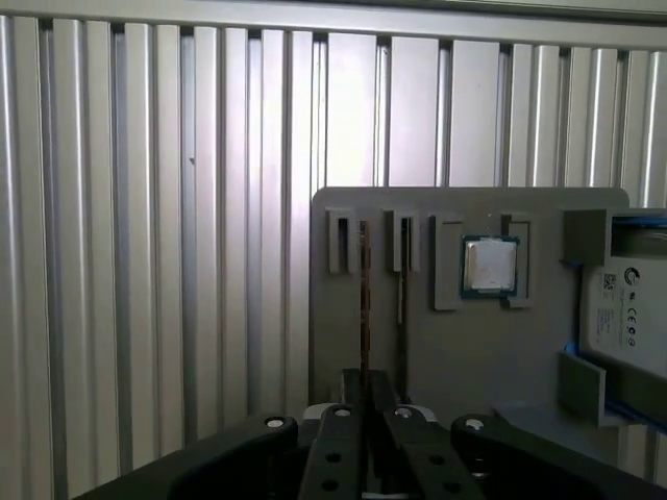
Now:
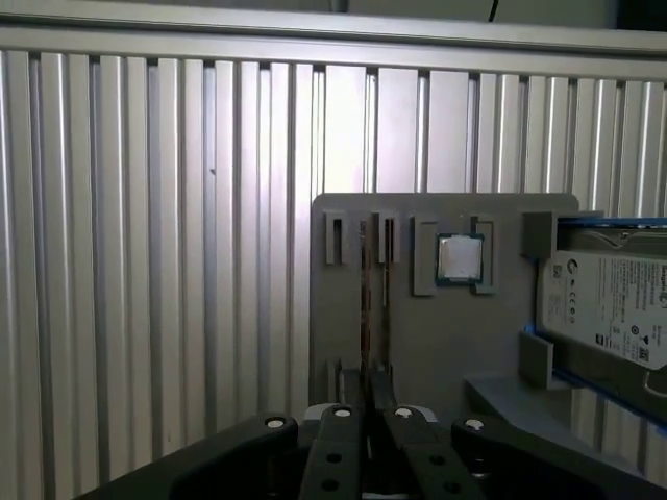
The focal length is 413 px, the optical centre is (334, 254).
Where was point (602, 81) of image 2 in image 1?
[658, 54]
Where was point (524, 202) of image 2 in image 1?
[565, 198]
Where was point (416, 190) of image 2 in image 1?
[436, 183]
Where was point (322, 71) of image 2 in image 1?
[324, 40]
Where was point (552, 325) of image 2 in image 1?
[602, 346]
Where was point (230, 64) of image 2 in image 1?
[213, 30]
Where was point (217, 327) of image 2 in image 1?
[197, 348]
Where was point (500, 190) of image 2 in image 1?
[536, 184]
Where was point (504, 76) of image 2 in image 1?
[542, 47]
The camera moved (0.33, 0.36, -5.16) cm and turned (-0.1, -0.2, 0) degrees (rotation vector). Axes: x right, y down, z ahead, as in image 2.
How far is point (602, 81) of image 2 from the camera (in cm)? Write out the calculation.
In image 1: (658, 54)
Lens distortion: small
With the camera's turn undone = (658, 54) rotated by (0.1, 0.2, 0) degrees = (661, 53)
Shift in x = 661 - 602 = 59 px
Pixels from centre = 661 - 334 = 327 px
Depth = (focal length * move right - pixels from centre * move ahead) / shift = (413 * 0.33 - 327 * (-5.16)) / 59 = (136.29 - (-1687.32)) / 59 = 1823.61 / 59 = 30.9 cm
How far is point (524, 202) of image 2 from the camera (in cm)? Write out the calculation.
In image 1: (565, 198)
Lens distortion: small
With the camera's turn undone = (565, 198) rotated by (0.1, 0.2, 0) degrees = (567, 197)
Shift in x = 567 - 524 = 43 px
Pixels from centre = 567 - 334 = 233 px
Depth = (focal length * move right - pixels from centre * move ahead) / shift = (413 * 0.33 - 233 * (-5.16)) / 43 = (136.29 - (-1202.28)) / 43 = 1338.57 / 43 = 31.1 cm
